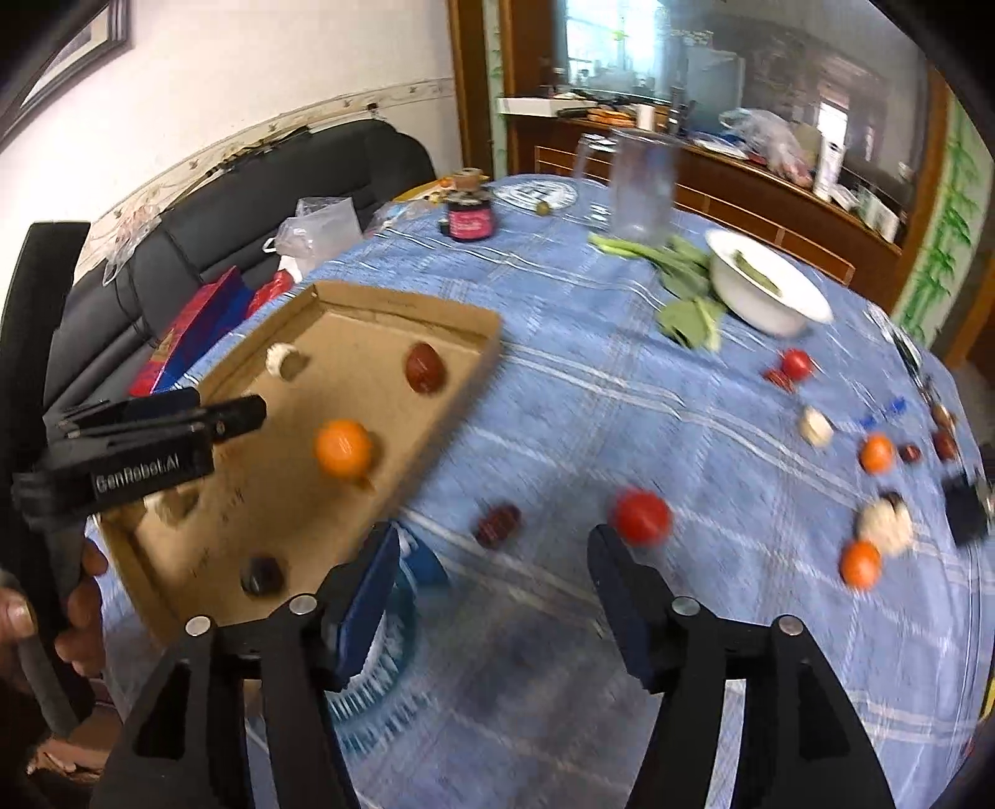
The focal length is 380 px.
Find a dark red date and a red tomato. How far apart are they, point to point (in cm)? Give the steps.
Dark red date: pixel (497, 526), depth ≈ 19.3 cm
Red tomato: pixel (642, 516), depth ≈ 18.2 cm
Offset in the image plane ≈ 7.4 cm
Depth offset = 19.3 - 18.2 = 1.1 cm
Total distance = √(offset in the image plane² + depth offset²) = √(7.4² + 1.1²) = 7.5 cm
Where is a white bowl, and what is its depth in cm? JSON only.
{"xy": [768, 292], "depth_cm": 24.6}
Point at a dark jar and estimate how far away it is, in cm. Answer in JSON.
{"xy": [469, 215], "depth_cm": 39.3}
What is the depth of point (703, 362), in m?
0.265
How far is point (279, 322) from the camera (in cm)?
30.2
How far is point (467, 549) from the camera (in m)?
0.198
